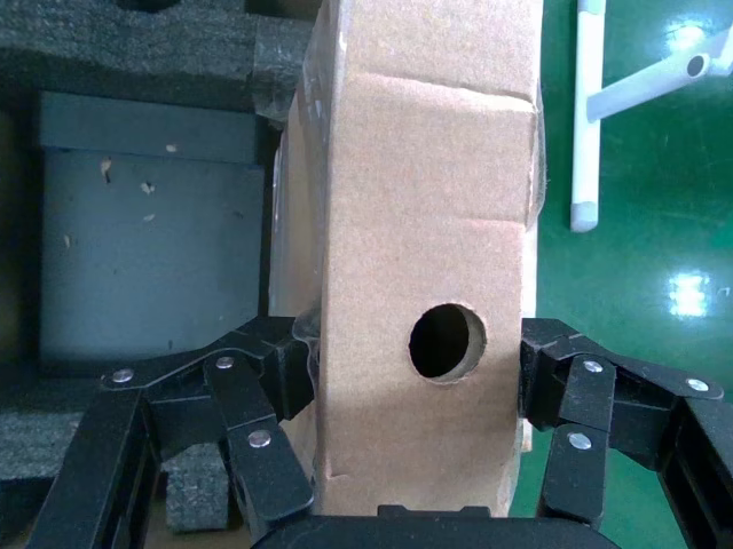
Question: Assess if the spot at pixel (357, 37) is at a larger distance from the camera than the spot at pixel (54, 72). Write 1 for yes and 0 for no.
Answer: 0

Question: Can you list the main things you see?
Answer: Cardboard box, dark foam, dark grey box-like object, white tubular frame, green floor, black gripper

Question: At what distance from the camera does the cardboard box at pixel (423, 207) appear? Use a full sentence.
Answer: The cardboard box at pixel (423, 207) lies at roughly 11.8cm from the camera.

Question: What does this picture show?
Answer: Your black gripper has its fingers on either side of a brown cardboard box with a round hole, next to a foam-lined container and above a shiny green floor.

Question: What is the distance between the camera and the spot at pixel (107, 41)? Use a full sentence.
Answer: Measured from the camera, the spot at pixel (107, 41) is 31.0cm away.

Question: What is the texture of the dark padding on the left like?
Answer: Rough and speckled, like foam

